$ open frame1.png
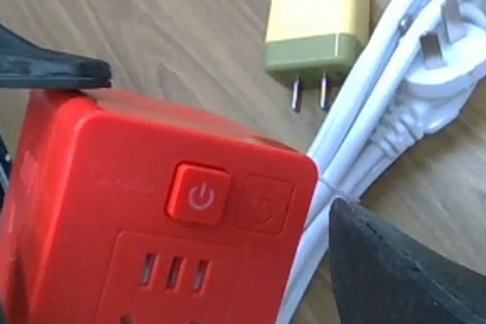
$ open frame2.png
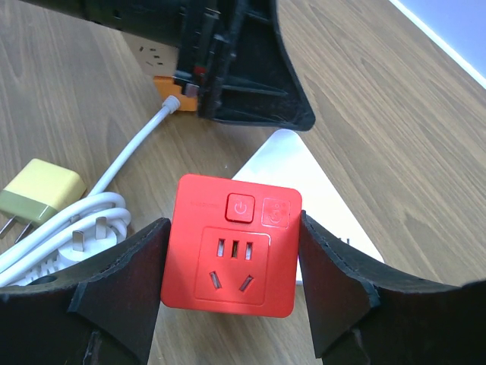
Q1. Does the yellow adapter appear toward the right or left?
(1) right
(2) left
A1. (2)

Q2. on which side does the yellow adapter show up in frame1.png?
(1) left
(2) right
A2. (2)

